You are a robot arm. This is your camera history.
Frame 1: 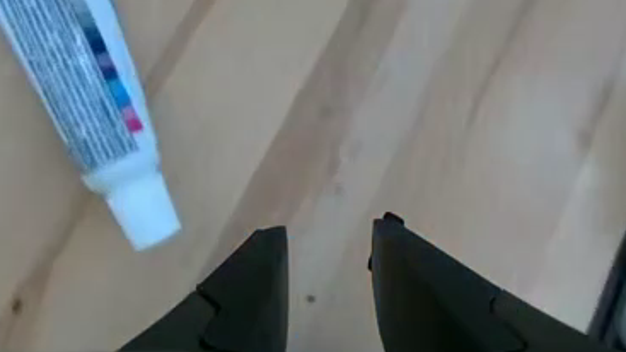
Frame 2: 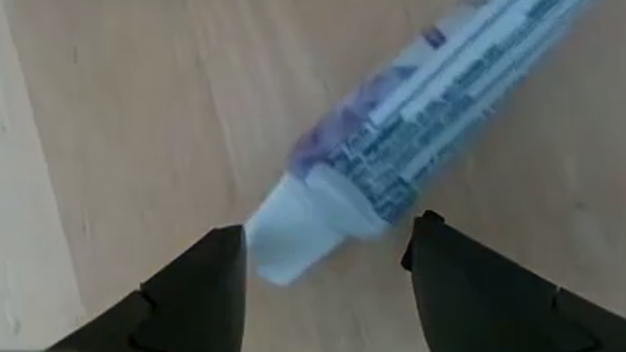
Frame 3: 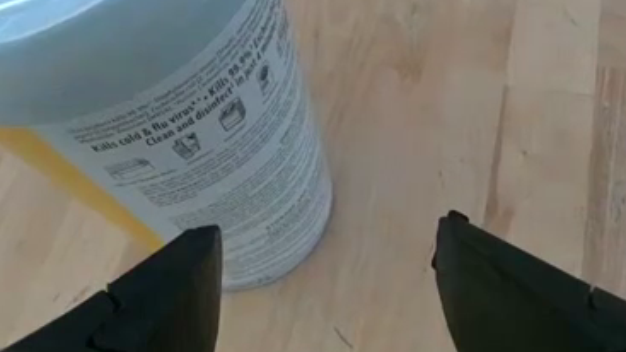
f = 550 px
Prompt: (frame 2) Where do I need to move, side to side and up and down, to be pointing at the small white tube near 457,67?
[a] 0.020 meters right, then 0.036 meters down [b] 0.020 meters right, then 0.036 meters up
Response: [b]

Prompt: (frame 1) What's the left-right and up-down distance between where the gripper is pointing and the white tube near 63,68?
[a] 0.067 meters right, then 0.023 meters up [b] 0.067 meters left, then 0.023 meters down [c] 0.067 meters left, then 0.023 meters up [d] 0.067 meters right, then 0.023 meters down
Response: [c]

